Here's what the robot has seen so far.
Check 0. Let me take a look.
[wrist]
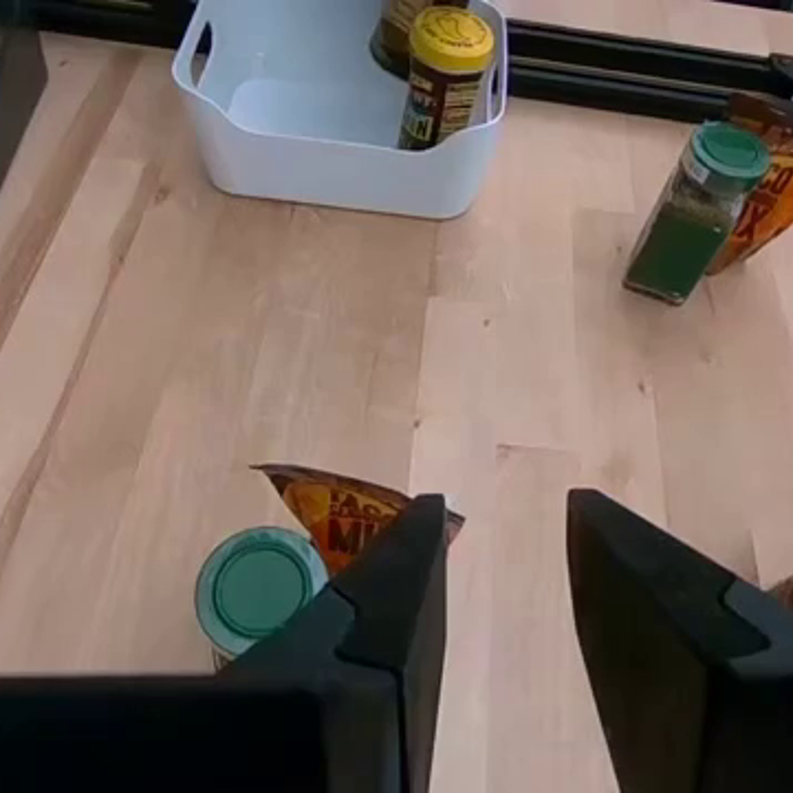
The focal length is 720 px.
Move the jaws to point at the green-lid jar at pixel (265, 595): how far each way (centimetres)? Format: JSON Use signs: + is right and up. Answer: {"right_cm": -6.5, "up_cm": -8.9}
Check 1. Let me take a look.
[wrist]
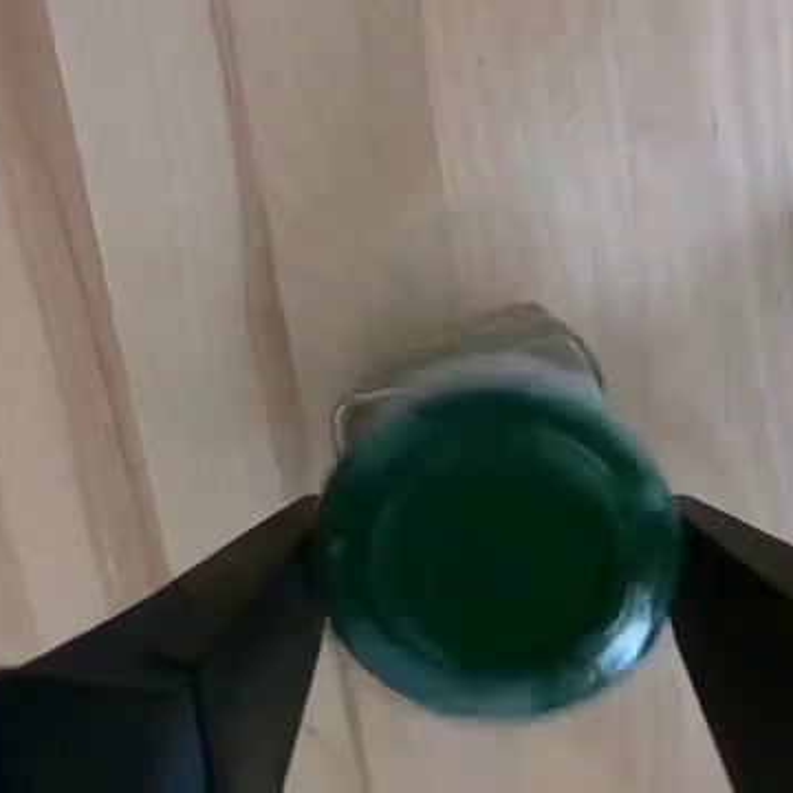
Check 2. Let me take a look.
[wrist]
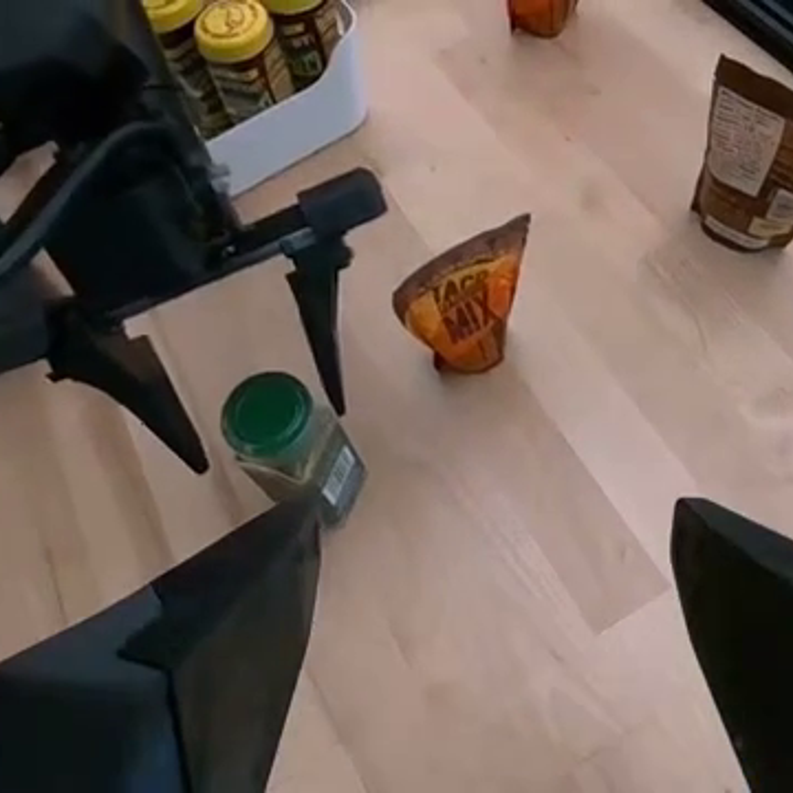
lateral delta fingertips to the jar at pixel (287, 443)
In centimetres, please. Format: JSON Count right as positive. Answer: {"right_cm": -7.6}
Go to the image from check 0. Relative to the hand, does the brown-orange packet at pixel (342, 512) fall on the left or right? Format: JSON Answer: {"result": "left"}
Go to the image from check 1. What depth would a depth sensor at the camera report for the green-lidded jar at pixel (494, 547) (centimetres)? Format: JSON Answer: {"result_cm": 8.8}
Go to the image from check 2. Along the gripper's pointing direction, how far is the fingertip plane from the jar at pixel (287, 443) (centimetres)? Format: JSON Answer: {"result_cm": 20.7}
